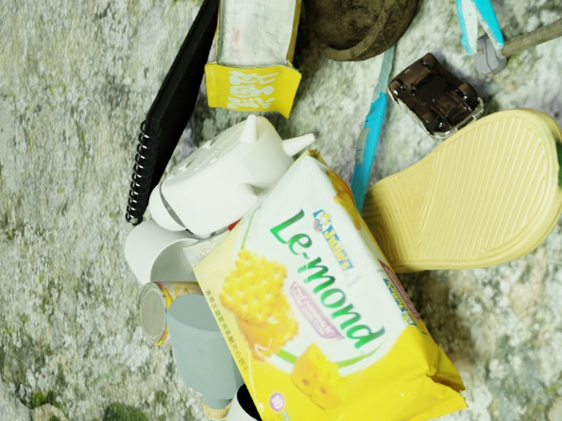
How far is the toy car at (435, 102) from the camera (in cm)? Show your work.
Opposite edges: (407, 67), (466, 124)
Actual span ≈ 6.7 cm
Apparent span = √((466 - 407)² + (124 - 67)²) = 82 px
Focal length ≈ 870 px
Distance from the camera = focal length · actual span / apparent span = 870 · 6.7 / 82 = 71.1 cm
